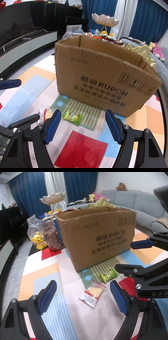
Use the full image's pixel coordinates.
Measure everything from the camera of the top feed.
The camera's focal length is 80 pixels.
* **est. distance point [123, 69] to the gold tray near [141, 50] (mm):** 235
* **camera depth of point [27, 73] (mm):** 297
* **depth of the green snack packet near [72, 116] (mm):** 183
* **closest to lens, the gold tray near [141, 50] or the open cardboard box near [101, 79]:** open cardboard box
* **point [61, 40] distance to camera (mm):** 152
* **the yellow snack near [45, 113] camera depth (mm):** 178
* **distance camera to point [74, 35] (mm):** 320
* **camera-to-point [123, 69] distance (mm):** 120
